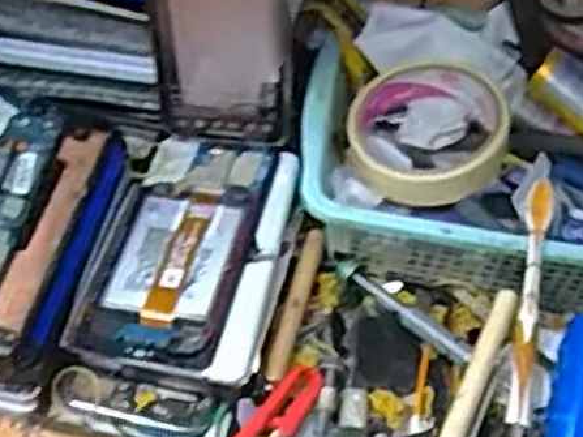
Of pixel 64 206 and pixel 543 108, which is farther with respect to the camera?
pixel 543 108

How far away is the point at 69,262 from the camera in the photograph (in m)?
0.50

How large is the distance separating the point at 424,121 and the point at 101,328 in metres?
0.23

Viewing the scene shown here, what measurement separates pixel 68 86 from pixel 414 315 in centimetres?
24.7

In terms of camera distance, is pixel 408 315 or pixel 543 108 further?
pixel 543 108

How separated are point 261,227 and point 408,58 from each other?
0.14 meters

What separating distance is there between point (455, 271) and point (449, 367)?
54 mm

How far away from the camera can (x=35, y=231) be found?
497 mm

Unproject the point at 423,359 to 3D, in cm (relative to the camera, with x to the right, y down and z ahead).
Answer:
(7.1, 7.5, 51.7)

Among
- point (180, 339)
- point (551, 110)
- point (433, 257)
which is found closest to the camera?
point (180, 339)

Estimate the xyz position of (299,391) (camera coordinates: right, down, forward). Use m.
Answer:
(0.004, 0.090, 0.497)

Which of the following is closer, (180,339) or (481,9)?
(180,339)

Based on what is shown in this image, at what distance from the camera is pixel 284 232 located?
549 mm

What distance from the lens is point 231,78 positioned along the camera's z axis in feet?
1.80

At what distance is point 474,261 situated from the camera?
0.54m

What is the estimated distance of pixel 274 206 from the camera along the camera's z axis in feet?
1.82

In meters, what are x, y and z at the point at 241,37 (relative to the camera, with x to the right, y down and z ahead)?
(-0.027, -0.096, 0.533)

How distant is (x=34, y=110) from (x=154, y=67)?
72 mm

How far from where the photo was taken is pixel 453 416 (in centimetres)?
47.5

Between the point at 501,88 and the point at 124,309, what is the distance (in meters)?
0.26

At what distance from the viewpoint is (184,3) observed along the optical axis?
52.5 cm

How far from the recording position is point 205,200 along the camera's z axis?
1.817 feet

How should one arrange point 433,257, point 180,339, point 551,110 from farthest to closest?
point 551,110
point 433,257
point 180,339
